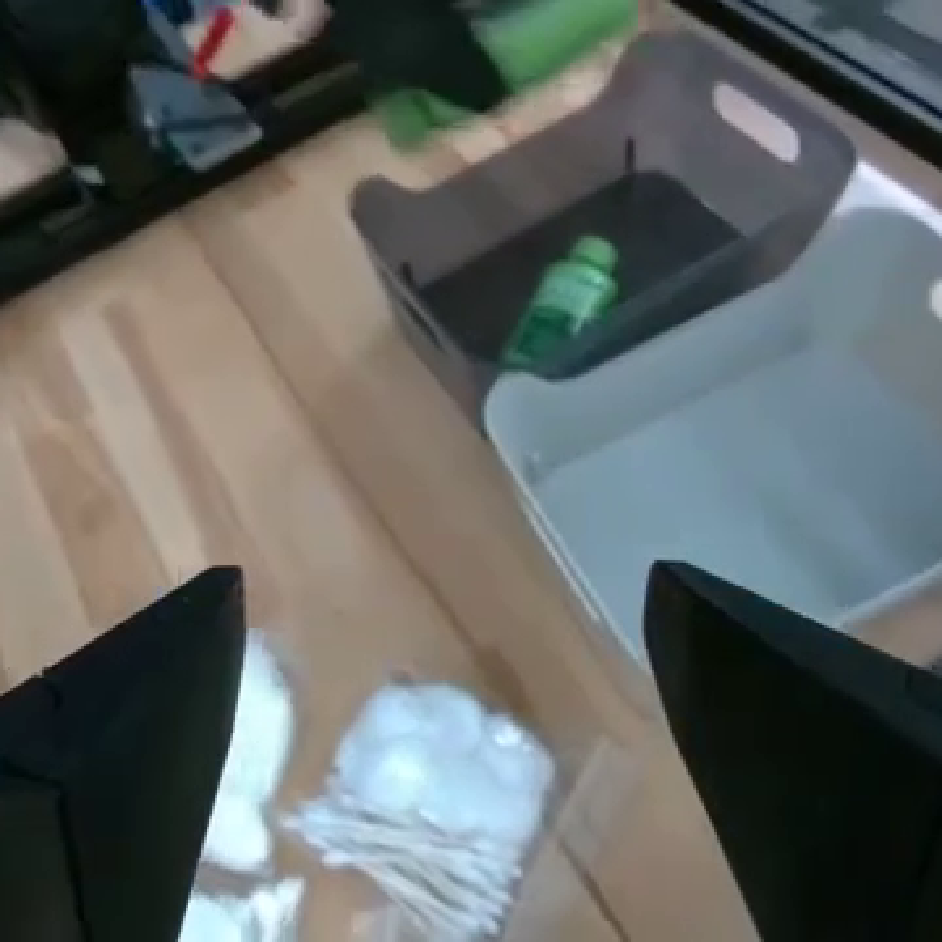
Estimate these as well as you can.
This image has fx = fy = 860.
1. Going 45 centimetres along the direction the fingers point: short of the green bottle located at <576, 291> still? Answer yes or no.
no
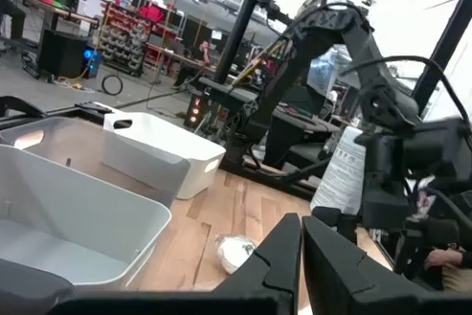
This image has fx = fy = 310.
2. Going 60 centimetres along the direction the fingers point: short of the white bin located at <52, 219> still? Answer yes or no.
no
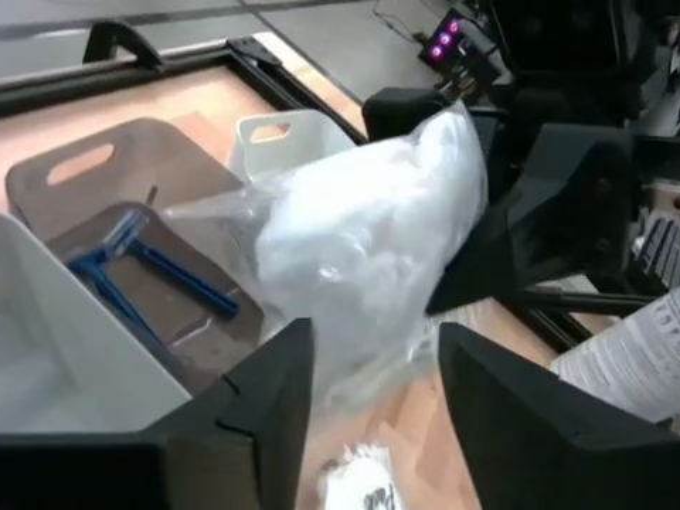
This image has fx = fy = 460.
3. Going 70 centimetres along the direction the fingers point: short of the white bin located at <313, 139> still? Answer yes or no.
no
